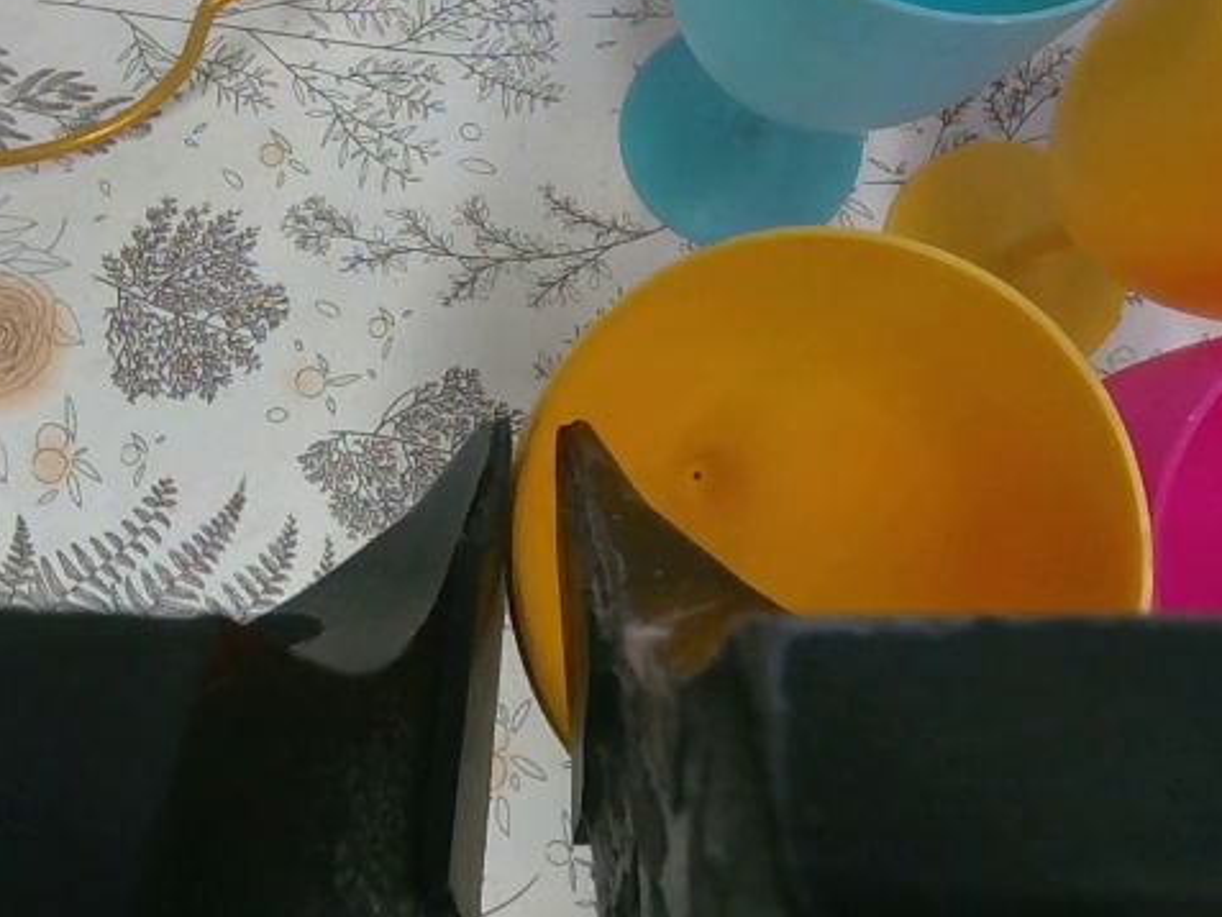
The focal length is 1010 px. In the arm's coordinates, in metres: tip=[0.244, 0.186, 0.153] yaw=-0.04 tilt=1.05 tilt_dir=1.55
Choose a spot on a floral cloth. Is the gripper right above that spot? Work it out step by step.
Floral cloth: pixel (152, 372)
Going straight down, the gripper lands at: (534, 444)
Gap right in the image ~ -0.121 m
Gap up in the image ~ 0.029 m
Image right, in the arm's axes = (cos(yaw), sin(yaw)) = (cos(-0.04), sin(-0.04)) = (0.999, -0.040)
Image up, in the arm's axes = (-sin(yaw), cos(yaw)) = (0.040, 0.999)
Move = gap right * image right + gap up * image up = -0.121 * (0.999, -0.040) + 0.029 * (0.040, 0.999) = (-0.120, 0.034) m
New position = tip + move = (0.244, 0.186) + (-0.120, 0.034) = (0.124, 0.220) m
Length of the move = sqrt((-0.120)**2 + 0.034**2) = 0.125 m
Lined up (within 0.02 m)? 0.125 >= 0.02, so no
